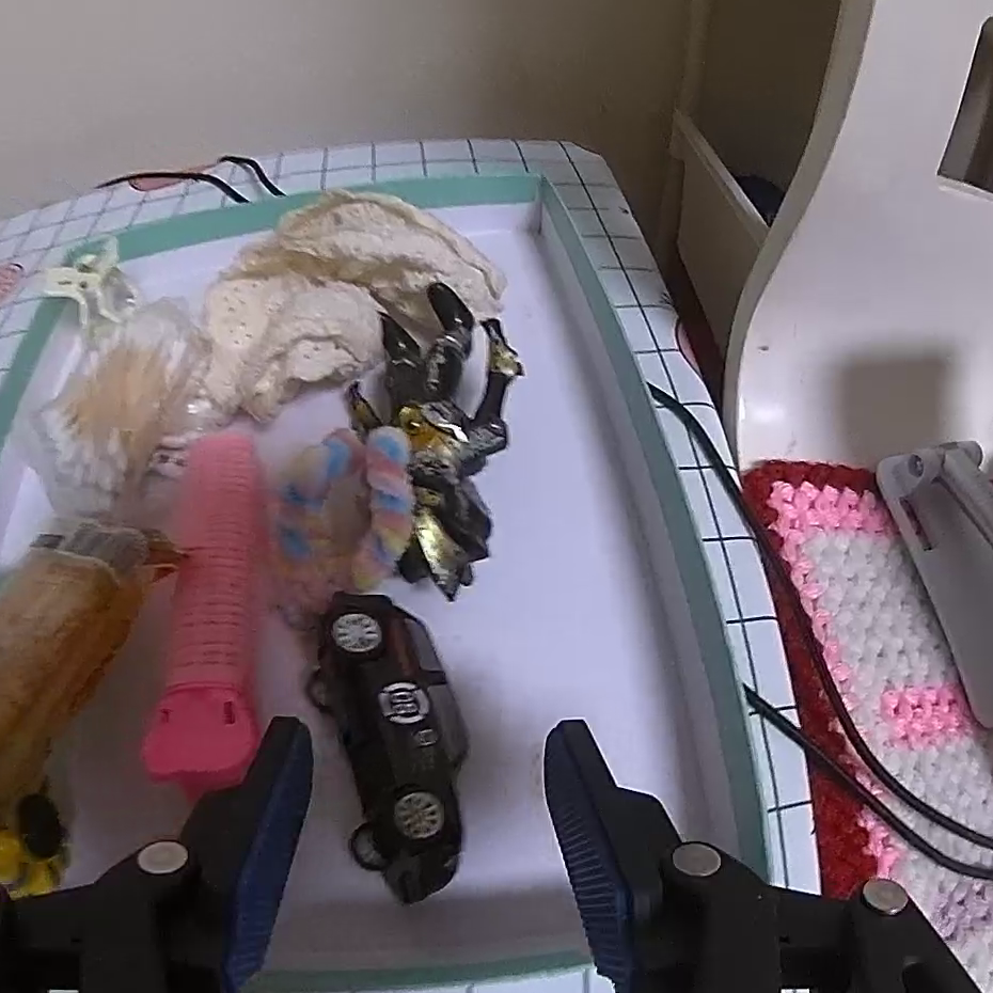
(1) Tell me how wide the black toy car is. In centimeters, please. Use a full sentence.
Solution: The span of the black toy car from edge to edge is 2.8 cm.
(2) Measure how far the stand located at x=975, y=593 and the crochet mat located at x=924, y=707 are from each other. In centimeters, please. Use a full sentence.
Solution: The actual distance between the stand and the crochet mat is close to 5.3 cm.
